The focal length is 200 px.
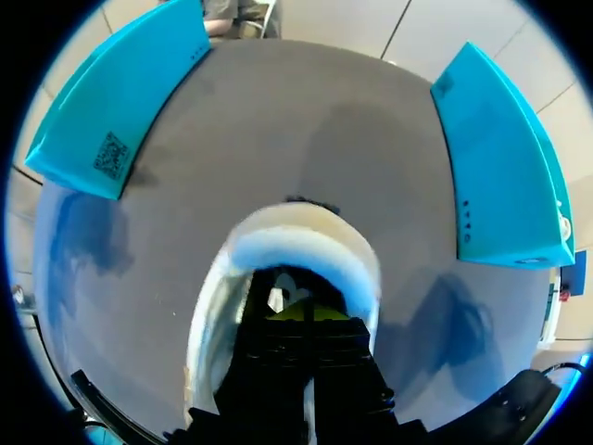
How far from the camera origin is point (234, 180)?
16.8cm

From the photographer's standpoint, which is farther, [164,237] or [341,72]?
[341,72]

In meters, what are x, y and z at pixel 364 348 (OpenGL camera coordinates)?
(0.023, -0.050, -0.068)

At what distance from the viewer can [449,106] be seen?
0.192 meters

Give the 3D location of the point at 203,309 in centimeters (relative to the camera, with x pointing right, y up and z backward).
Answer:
(-4.5, -3.4, -6.9)

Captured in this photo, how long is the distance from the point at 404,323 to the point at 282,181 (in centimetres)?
18.3

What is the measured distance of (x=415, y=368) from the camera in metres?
0.154

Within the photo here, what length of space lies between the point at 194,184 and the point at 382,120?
0.225 meters

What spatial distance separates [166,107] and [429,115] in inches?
15.08

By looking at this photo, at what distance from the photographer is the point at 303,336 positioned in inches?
2.95

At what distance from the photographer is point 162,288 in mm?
142

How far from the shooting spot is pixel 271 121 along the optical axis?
0.184 m

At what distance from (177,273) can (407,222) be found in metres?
0.228

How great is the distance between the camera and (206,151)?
170 millimetres

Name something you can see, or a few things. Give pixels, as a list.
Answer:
- empty box [121, 93]

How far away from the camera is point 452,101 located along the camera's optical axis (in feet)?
0.603

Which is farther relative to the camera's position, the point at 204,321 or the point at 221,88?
the point at 221,88

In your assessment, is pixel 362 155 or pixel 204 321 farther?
pixel 362 155
